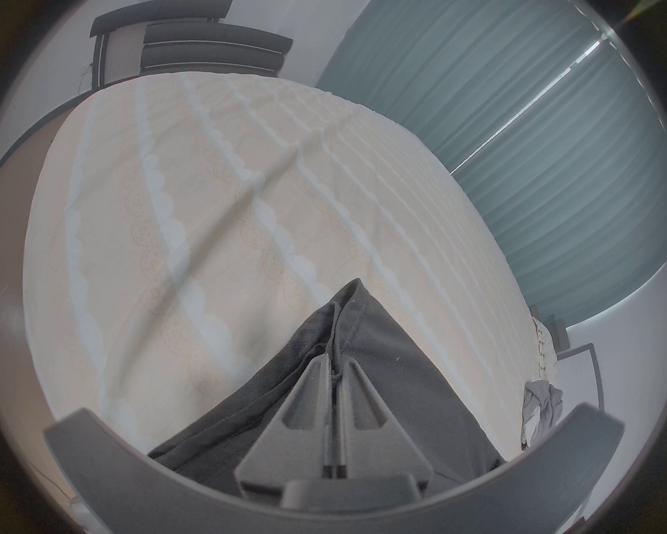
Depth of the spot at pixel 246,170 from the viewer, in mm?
151 millimeters.

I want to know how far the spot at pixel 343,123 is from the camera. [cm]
33.5 centimeters.

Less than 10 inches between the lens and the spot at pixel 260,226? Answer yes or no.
Yes.

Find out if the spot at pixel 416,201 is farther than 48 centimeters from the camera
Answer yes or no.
No.

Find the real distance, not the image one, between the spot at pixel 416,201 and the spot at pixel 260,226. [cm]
30.2 centimeters.

